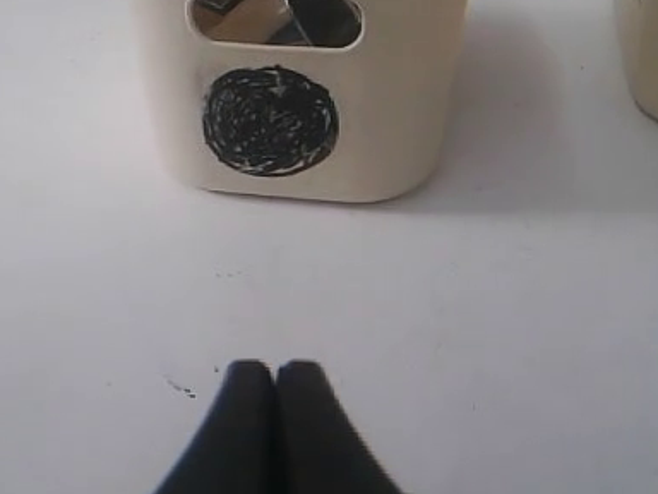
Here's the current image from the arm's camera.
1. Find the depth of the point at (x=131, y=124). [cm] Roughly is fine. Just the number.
50
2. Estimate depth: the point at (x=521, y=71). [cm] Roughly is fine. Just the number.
57
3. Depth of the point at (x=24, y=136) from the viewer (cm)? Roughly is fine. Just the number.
49
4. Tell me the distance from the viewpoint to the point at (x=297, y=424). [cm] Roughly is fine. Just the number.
10
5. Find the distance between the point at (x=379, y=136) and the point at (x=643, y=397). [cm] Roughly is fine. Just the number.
16
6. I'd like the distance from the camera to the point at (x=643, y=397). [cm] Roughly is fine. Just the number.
34
